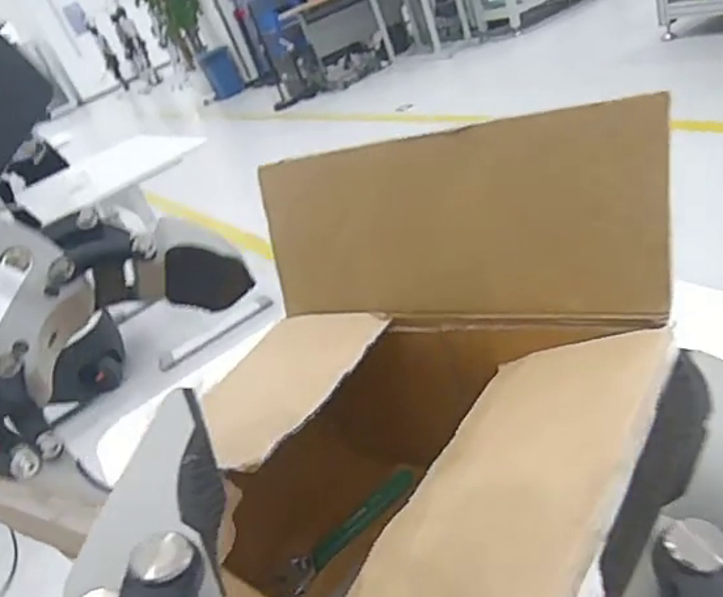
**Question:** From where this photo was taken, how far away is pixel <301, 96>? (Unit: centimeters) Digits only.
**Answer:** 590.8

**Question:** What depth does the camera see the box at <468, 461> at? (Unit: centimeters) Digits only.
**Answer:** 29.9

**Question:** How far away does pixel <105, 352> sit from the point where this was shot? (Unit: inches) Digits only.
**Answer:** 91.4

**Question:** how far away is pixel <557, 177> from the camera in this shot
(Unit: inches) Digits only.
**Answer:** 13.5

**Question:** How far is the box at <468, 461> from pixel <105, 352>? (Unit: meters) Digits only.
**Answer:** 2.249

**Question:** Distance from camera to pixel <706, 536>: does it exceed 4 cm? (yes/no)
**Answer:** yes

